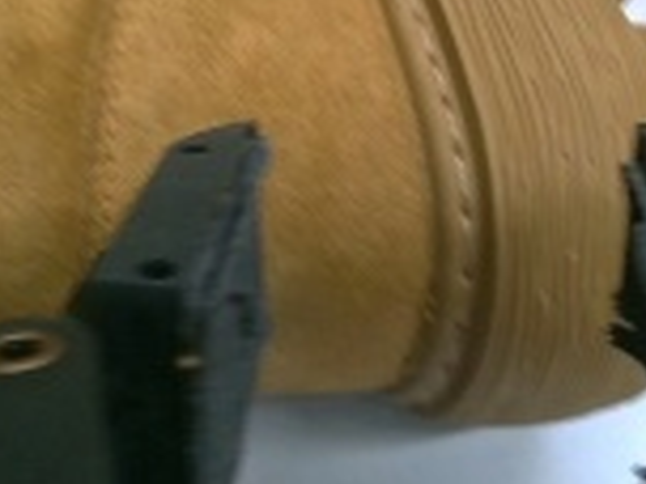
Between the surface at (354,384) and the surface at (452,201), which is further from where the shot was taken?
=> The farther one is the surface at (354,384).
distance from the tan boot at (172,6) to the surface at (405,269)? Roughly is fine.
=> Roughly 2 in.
Depth difference? the tan boot at (172,6) vs. the surface at (231,193). Roughly is fine.
=> Close to 2 in.
please estimate depth for the surface at (363,401)
Roughly is fine.
=> I'd say 8 in.
Estimate the distance between the camera and the surface at (584,171). Roughly is fine.
=> 5 in, roughly.
The surface at (405,269) — depth? Roughly is fine.
=> Depth: 6 in.
how far away is the surface at (597,422) from the camera in this shot
Roughly is fine.
=> Roughly 8 in from the viewpoint.
